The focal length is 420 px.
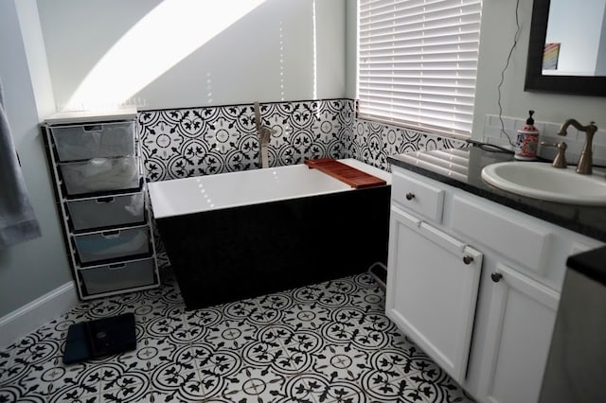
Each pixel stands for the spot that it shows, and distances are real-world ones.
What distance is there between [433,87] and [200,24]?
64.2 inches

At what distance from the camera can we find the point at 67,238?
2.54 meters

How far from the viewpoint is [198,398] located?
6.13 ft

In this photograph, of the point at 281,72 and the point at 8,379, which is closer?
the point at 8,379

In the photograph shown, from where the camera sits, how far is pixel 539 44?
1803 millimetres

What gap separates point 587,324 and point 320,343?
1.54m

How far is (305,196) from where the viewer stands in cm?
253

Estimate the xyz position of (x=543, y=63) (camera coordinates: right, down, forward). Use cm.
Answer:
(102, -59, 181)

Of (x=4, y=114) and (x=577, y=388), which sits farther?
(x=4, y=114)

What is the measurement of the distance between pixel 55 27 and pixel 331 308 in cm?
239

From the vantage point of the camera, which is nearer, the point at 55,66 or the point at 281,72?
the point at 55,66

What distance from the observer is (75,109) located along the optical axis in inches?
108

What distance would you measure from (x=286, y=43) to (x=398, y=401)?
2.53m

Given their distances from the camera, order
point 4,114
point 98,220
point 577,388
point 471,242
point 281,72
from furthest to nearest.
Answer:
point 281,72
point 98,220
point 4,114
point 471,242
point 577,388

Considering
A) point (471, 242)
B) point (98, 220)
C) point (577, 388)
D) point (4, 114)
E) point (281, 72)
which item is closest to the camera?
point (577, 388)

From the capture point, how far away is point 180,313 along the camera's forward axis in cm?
253

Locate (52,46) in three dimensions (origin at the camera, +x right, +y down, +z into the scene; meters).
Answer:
(-1.54, -0.95, 2.60)

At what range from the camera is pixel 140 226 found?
2.64 metres

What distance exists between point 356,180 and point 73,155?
5.58ft

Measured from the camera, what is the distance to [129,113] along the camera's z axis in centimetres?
248

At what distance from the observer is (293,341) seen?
2236 mm

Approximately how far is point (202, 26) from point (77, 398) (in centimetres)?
236

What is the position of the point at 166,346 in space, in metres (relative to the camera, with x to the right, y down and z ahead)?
(-0.72, 0.76, 2.23)
